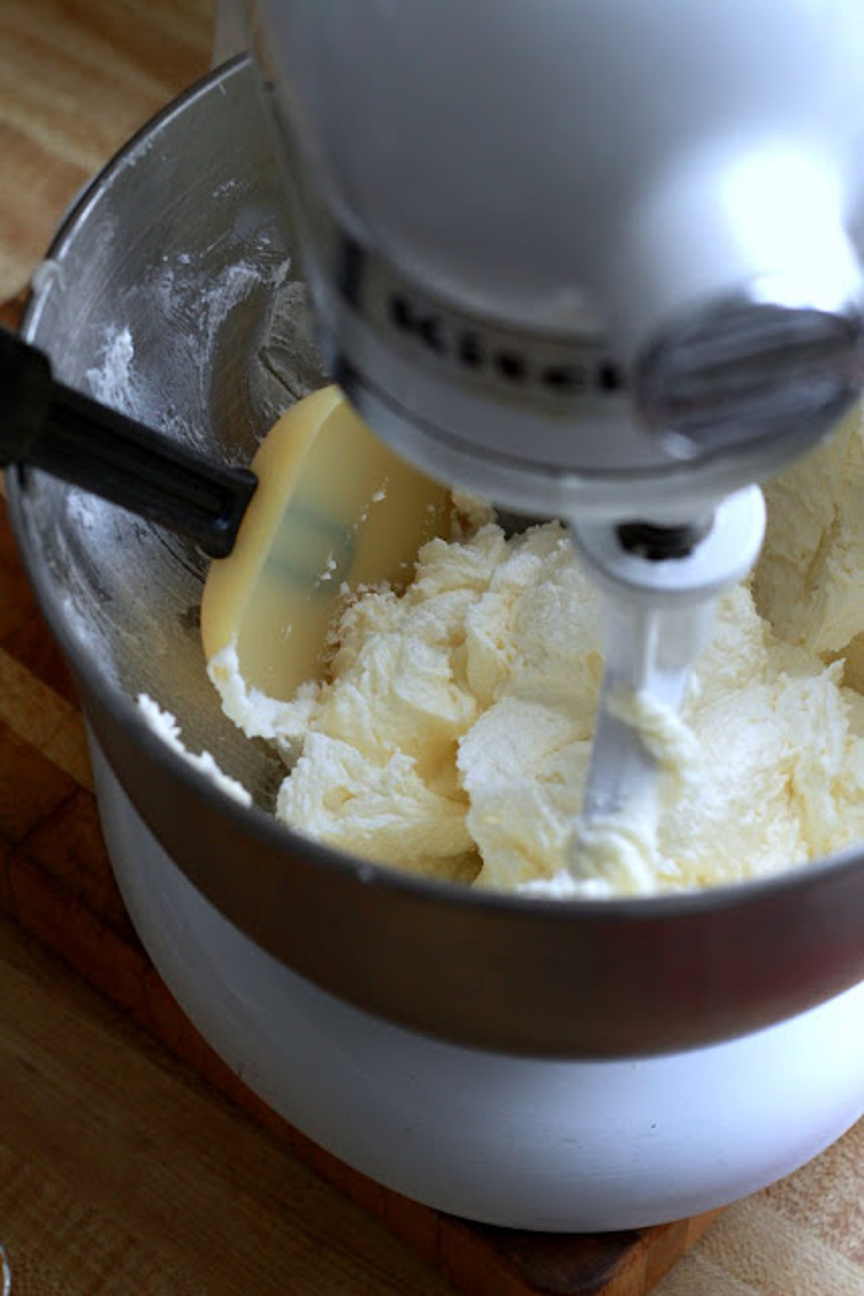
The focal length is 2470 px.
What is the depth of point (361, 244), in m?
0.380
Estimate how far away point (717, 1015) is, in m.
0.477
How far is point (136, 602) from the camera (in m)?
0.547
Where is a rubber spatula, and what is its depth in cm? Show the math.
Position in the image: (314, 541)
Edges: (241, 675), (371, 432)
Size in pixels = sqrt((371 - 241)^2 + (675 - 432)^2) = 276 px
Actual size ≈ 6.2 cm
Distance from the camera = focal length * actual size / size in pixels = 2470 * 6.2 / 276 = 55.5 cm
